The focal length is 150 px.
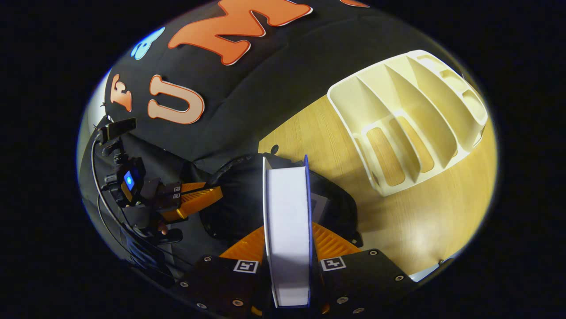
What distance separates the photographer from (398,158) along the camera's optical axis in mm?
272

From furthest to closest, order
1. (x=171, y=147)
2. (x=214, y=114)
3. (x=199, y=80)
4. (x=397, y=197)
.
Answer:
(x=171, y=147) → (x=214, y=114) → (x=199, y=80) → (x=397, y=197)

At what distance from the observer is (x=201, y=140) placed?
69.4cm

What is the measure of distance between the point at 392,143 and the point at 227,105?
23.70 inches

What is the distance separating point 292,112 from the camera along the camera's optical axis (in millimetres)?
633

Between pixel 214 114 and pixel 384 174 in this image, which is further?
pixel 214 114

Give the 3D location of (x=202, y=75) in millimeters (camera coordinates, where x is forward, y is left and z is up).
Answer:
(333, 279, 343)

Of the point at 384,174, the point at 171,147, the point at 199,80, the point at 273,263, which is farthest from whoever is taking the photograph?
the point at 171,147

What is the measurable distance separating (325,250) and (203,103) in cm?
62.9

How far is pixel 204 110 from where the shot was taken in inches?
19.82

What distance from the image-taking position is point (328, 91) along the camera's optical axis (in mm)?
267

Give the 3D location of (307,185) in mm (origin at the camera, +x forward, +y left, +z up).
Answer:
(117, -20, -21)

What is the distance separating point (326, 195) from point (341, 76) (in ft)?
1.667

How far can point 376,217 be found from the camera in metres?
0.272

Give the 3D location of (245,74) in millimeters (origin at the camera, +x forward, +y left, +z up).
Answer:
(386, 131, 347)

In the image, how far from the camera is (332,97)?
270 mm

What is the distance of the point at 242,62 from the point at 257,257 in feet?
1.719

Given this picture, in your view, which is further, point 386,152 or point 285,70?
point 285,70

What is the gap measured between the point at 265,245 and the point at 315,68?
567mm

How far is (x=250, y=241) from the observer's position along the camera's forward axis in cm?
10.4

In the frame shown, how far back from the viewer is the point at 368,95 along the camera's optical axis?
0.867 ft

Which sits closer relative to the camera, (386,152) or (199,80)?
(386,152)

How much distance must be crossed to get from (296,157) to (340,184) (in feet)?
0.736
